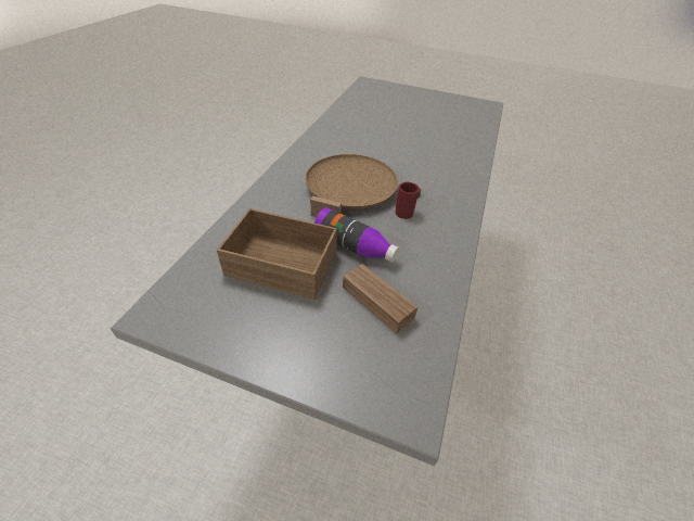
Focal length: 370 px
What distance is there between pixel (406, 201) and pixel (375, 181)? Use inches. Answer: 5.8
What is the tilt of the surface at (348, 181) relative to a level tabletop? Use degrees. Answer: 0
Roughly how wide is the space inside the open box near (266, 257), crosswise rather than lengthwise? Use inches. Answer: 4.4
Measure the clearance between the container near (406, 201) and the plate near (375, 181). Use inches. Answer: 0.8
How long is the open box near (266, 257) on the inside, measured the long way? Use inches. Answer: 6.5
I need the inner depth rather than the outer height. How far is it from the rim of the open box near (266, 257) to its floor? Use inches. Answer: 2.3
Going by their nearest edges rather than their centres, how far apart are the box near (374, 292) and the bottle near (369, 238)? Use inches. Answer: 1.2
